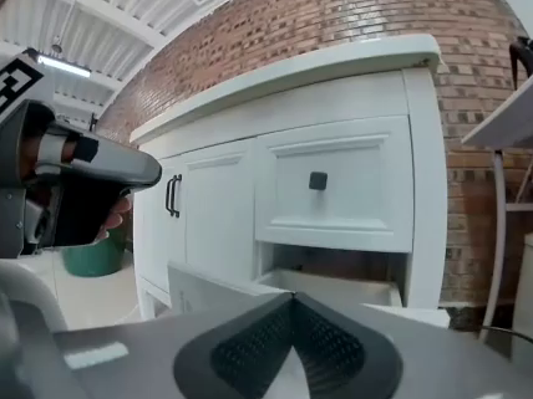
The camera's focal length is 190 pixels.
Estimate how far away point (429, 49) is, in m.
0.22
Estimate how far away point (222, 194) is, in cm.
42.6
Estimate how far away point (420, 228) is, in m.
0.25
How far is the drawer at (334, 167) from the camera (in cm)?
33.2
